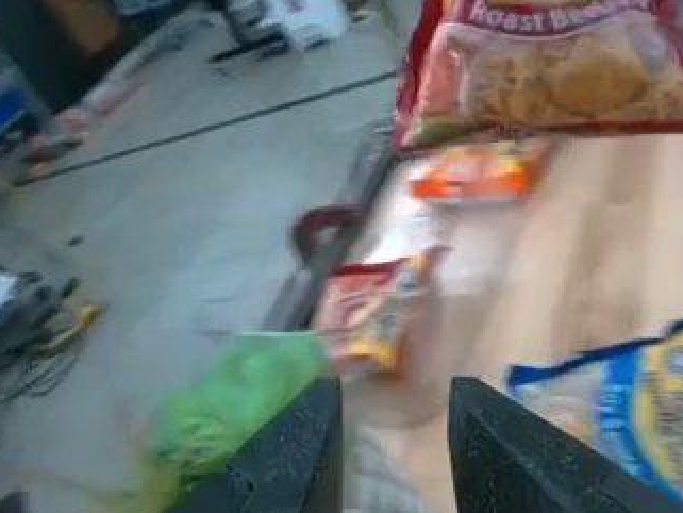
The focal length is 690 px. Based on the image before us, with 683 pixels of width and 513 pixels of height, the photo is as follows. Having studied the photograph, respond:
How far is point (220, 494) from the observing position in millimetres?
66

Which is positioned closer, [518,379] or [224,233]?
[518,379]

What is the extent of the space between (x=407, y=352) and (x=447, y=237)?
161 millimetres

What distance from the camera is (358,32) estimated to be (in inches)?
165.89

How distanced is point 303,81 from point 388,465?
383.4cm

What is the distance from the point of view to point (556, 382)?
39.6cm

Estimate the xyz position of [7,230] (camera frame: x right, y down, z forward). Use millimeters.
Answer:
(-2110, -158, 4325)

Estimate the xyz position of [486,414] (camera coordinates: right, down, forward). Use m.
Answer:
(0.019, 0.021, 0.090)

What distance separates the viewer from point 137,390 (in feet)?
7.71

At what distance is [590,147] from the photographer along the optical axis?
0.61 meters

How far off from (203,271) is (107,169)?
2079 mm

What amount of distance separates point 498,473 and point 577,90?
0.847ft

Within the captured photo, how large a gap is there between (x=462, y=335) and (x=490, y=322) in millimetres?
22

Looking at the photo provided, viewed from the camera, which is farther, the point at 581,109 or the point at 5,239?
the point at 5,239

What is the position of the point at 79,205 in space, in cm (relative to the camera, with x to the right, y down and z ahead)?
(-159.2, -30.7, 418.7)

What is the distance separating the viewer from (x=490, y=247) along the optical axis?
0.57 metres

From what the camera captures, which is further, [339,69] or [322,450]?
[339,69]

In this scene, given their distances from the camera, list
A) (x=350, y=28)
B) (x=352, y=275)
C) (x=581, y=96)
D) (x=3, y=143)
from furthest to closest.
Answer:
(x=3, y=143), (x=350, y=28), (x=352, y=275), (x=581, y=96)

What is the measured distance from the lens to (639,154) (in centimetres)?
57.5

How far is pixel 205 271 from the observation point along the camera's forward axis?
2.78m

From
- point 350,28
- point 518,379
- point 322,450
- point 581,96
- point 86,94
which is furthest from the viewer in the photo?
point 86,94

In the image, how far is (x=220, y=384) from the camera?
335 mm

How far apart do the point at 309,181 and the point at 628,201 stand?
245.5 cm
